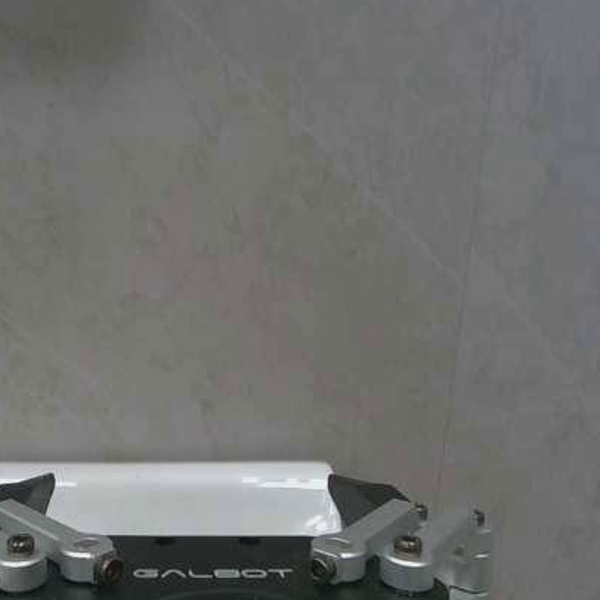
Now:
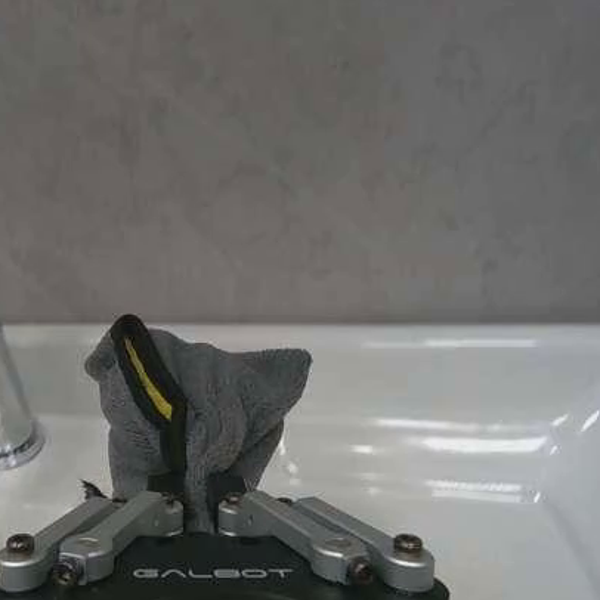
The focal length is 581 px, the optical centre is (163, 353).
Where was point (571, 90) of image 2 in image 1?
[243, 255]
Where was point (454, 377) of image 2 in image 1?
[175, 515]
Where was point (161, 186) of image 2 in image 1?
out of view
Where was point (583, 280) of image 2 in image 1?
[287, 419]
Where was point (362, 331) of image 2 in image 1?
[93, 469]
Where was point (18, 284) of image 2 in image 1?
out of view
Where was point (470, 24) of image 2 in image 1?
[151, 195]
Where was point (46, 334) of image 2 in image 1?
out of view
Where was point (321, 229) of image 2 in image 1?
[46, 369]
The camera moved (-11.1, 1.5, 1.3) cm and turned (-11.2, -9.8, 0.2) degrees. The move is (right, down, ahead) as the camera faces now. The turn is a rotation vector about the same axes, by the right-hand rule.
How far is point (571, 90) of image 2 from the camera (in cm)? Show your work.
Match in image 1: (243, 255)
Lens distortion: small
Corrected for the turn = (243, 255) rotated by (11.2, 9.8, -0.2) degrees = (355, 125)
Shift in x = 355 − 571 = -216 px
Pixels from centre = 355 − 163 = 192 px
Depth = (focal length × move right − pixels from centre × move ahead) / shift = (581 × (-11.1) − 192 × 1.3) / (-216) = (-6449.1 − 249.6) / (-216) = -6698.7 / (-216) = 31.0 cm
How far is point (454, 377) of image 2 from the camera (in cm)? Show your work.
Match in image 1: (175, 515)
Lens distortion: small
Corrected for the turn = (175, 515) rotated by (11.2, 9.8, -0.2) degrees = (274, 399)
Shift in x = 274 − 454 = -180 px
Pixels from centre = 274 − 163 = 111 px
Depth = (focal length × move right − pixels from centre × move ahead) / shift = (581 × (-11.1) − 111 × 1.3) / (-180) = (-6449.1 − 144.3) / (-180) = -6593.4 / (-180) = 36.6 cm
